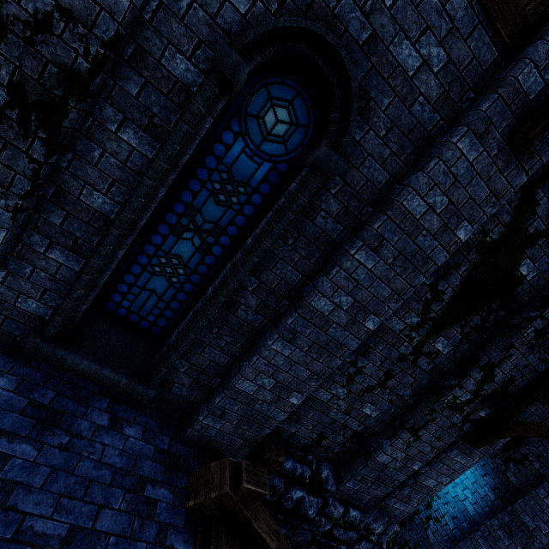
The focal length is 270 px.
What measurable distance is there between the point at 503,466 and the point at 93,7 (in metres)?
12.8

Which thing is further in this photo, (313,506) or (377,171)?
(313,506)

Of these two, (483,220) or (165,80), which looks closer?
(165,80)

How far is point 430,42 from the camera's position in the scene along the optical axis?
8.70ft

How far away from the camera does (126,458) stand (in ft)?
10.4

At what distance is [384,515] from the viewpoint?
17.0ft

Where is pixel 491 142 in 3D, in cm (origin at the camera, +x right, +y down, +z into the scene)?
(223, -135, 281)

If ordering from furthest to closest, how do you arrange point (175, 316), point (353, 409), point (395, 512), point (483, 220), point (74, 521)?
point (395, 512)
point (353, 409)
point (175, 316)
point (483, 220)
point (74, 521)

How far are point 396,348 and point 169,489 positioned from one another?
3.47 meters

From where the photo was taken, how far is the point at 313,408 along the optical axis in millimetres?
4328

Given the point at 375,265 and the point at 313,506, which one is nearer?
the point at 375,265

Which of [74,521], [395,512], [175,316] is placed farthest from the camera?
[395,512]

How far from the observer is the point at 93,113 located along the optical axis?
2.52 m

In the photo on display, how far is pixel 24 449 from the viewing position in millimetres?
2650

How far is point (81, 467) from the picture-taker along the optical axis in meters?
2.84

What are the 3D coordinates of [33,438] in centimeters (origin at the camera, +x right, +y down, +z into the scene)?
(-242, 165, 276)

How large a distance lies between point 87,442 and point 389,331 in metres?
3.97

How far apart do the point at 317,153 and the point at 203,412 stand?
139 inches

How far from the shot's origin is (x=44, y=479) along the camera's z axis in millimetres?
2582

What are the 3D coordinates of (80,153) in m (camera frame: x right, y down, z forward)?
(-1.86, -1.15, 2.63)

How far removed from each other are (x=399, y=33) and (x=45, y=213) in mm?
3878

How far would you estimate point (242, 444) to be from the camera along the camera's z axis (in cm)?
401

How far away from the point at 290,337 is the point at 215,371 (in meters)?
1.22
